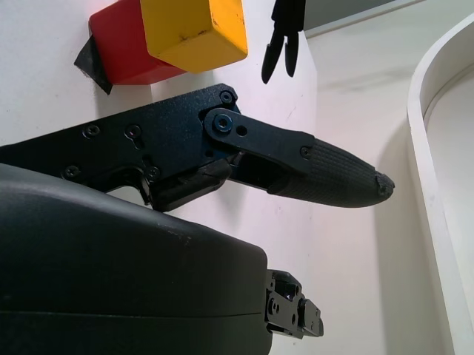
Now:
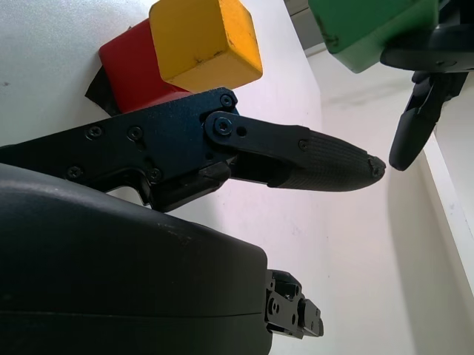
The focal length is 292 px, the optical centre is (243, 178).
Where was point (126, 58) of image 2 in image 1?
[115, 30]
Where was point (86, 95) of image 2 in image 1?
[75, 63]
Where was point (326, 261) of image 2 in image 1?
[308, 241]
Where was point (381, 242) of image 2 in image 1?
[363, 227]
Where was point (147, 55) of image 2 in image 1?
[136, 28]
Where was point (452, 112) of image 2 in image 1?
[446, 106]
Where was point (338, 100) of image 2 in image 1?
[335, 85]
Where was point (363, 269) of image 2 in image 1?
[343, 251]
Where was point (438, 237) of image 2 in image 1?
[416, 225]
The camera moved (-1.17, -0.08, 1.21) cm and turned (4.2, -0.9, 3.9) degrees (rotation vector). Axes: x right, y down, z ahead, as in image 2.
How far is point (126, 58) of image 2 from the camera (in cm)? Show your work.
Match in image 1: (115, 30)
Lens distortion: small
Without the rotation = (115, 30) rotated by (-4.2, 0.9, -3.9) degrees = (116, 65)
Disparity in x = 116 - 126 = -10 px
Pixels from centre = 116 - 243 = -127 px
Depth = (focal length · move right - pixels from centre · move ahead) / disparity = (292 · (-1.17) - (-127) · 1.21) / (-10) = (-341.64 - (-153.67)) / (-10) = -187.97 / (-10) = 18.8 cm
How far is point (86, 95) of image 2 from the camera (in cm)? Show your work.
Match in image 1: (75, 63)
Lens distortion: small
Without the rotation = (75, 63) rotated by (-4.2, 0.9, -3.9) degrees = (79, 99)
Disparity in x = 79 - 86 = -7 px, too small to triangulate
Estimated depth ≈ 17.8 cm
